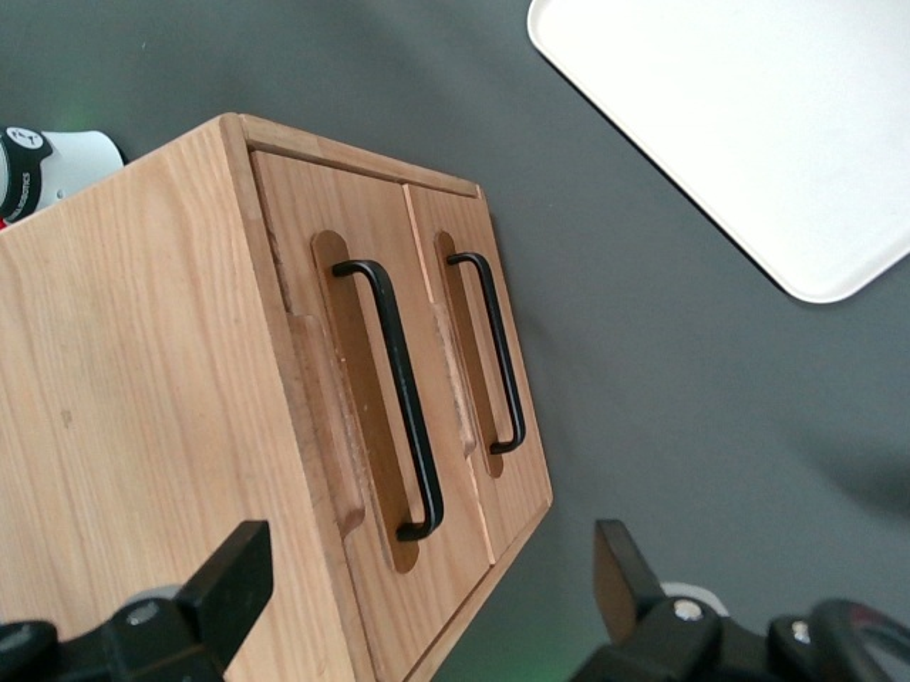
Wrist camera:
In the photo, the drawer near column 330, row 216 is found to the left of the gripper.
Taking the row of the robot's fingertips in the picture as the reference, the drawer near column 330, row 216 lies above it.
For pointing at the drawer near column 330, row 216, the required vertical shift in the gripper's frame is up.
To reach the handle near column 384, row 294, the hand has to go left.
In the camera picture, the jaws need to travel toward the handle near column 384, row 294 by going up.
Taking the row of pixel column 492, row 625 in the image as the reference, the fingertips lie above it.
